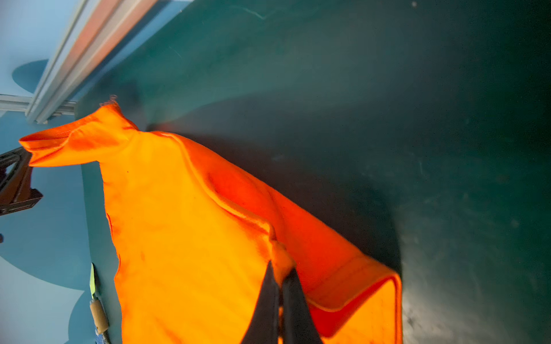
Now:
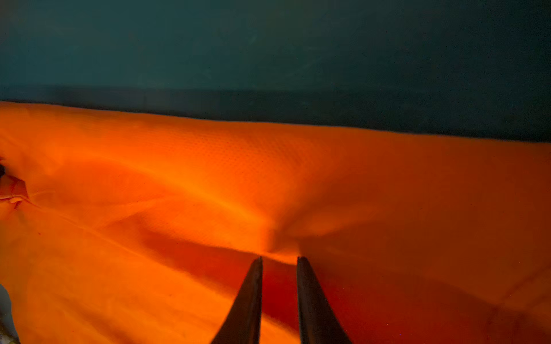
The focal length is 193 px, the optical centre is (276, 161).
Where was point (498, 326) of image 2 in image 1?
out of view
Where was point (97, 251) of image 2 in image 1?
[185, 290]
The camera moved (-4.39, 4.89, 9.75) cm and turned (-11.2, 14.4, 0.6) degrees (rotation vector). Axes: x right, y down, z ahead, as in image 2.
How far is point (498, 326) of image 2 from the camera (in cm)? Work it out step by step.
Same point in image 1: out of view, so can't triangulate
Depth ≈ 7.2 cm
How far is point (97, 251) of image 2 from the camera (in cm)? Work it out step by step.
Same point in image 1: (185, 290)
Lens distortion: small, but non-square pixels can throw off triangulation
Depth ≈ 16.1 cm
